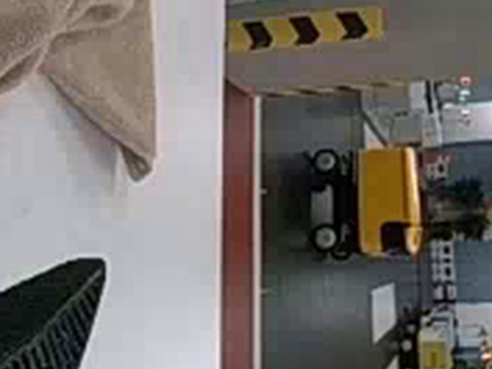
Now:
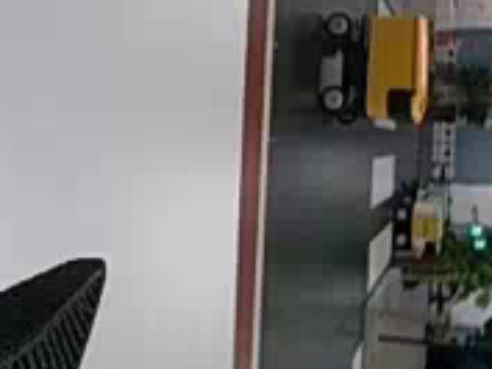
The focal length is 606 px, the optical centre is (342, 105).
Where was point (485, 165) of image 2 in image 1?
[488, 280]
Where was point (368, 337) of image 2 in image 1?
out of view
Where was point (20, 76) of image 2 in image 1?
out of view
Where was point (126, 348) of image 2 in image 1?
out of view
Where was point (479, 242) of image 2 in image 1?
out of view
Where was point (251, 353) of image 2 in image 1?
out of view
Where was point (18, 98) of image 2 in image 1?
out of view
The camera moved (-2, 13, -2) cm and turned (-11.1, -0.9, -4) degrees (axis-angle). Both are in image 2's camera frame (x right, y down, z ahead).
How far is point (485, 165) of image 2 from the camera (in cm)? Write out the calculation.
Same point in image 1: (488, 280)
Lens distortion: small
Corrected for the turn = (488, 280) rotated by (11.1, 0.9, 4) degrees = (484, 168)
Disparity in y = 168 - 165 = 3 px, too small to triangulate
Depth ≈ 1531.0 cm
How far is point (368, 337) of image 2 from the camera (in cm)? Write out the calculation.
Same point in image 1: out of view, so can't triangulate
Depth ≈ 658.7 cm
